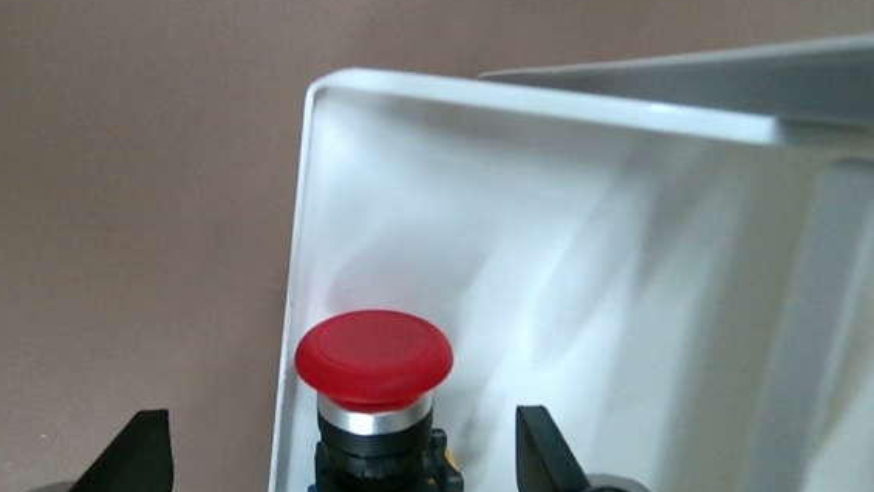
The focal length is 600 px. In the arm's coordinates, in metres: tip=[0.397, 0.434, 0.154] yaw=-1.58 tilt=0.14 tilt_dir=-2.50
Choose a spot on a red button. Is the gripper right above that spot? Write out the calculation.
Red button: at (373, 373)
Where the gripper would land: (343, 419)
Offset right in the picture ≈ 0.007 m
Offset up in the picture ≈ 0.026 m
Picture right, in the arm's axes = (cos(yaw), sin(yaw)) = (cos(-1.58), sin(-1.58)) = (-0.009, -1.000)
Picture up, in the arm's axes = (-sin(yaw), cos(yaw)) = (1.000, -0.009)
Move = offset right × picture right + offset up × picture up = 0.007 × (-0.009, -1.000) + 0.026 × (1.000, -0.009) = (0.026, -0.007) m
New position = tip + move = (0.397, 0.434) + (0.026, -0.007) = (0.423, 0.427) m
Distance to move = √(0.026² + (-0.007)²) = 0.027 m
Lined up (within 0.02 m)? 0.027 ≥ 0.02, so no
